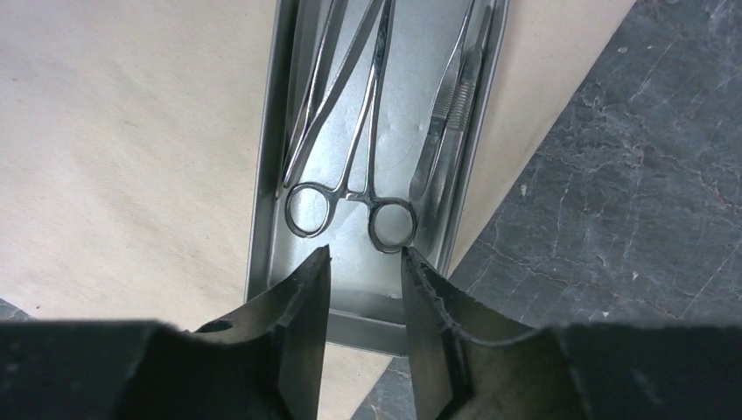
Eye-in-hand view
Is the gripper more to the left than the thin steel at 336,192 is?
No
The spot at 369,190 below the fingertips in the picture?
No.
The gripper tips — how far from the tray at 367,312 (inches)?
It measures 2.4in.
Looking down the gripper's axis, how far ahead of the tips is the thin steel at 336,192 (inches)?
Roughly 1.8in ahead of the tips.
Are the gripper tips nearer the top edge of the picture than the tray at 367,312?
Yes.
